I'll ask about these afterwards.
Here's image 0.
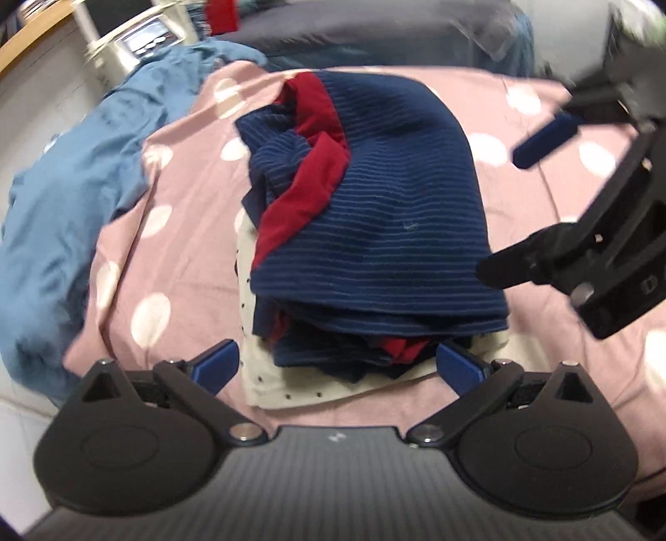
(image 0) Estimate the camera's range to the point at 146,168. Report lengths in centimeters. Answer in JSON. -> {"estimate_cm": 45.2}
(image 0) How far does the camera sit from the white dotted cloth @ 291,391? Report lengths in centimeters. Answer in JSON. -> {"estimate_cm": 26.8}
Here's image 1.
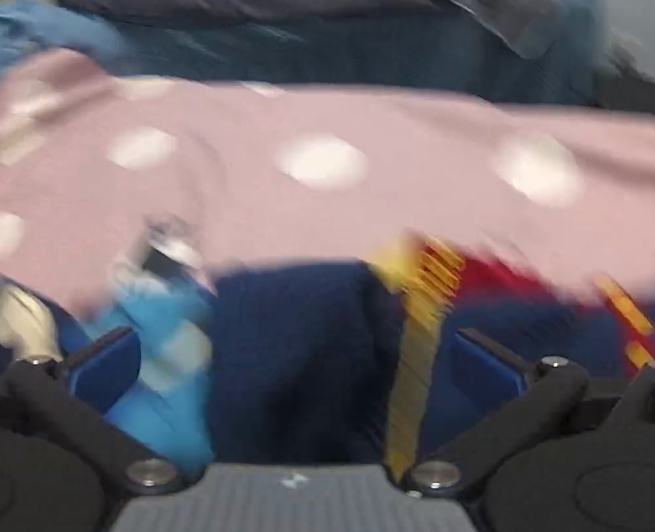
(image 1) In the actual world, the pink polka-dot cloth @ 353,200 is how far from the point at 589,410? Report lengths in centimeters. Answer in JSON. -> {"estimate_cm": 33.7}
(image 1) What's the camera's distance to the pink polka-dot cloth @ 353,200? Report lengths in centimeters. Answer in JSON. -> {"estimate_cm": 41.0}
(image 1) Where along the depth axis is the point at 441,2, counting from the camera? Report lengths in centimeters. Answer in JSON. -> {"estimate_cm": 69.0}
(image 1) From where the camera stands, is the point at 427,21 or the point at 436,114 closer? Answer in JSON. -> {"estimate": "point at 436,114"}
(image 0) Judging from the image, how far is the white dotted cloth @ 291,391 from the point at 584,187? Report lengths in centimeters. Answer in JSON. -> {"estimate_cm": 45.5}
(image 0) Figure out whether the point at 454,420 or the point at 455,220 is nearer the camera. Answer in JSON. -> {"estimate": "point at 454,420"}
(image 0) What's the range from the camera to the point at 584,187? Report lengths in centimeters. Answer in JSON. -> {"estimate_cm": 32.0}
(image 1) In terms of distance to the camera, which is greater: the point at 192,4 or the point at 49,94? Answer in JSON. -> {"estimate": "point at 192,4"}
